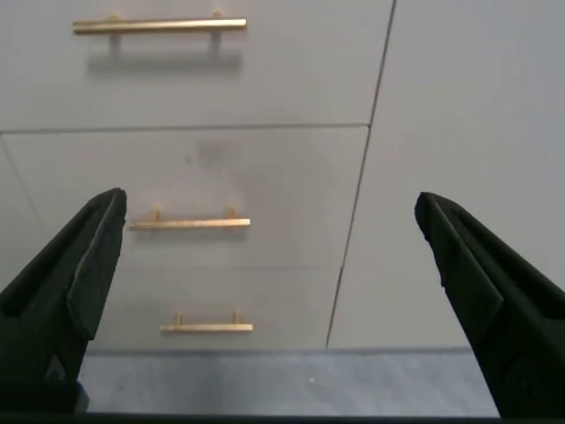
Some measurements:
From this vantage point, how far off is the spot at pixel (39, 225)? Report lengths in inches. I'd say 17.5in.
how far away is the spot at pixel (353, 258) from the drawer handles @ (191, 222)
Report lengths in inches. I get 8.7in.
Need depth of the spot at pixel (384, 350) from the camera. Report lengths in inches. I'd say 30.2in.
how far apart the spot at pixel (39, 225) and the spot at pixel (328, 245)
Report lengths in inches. It's about 14.2in.
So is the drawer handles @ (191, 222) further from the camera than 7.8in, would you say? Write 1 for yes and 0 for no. 1
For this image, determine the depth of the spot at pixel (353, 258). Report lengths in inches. Its depth is about 20.7in.
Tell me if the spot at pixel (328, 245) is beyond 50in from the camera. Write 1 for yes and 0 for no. 0
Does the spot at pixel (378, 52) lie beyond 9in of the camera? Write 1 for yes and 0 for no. 1
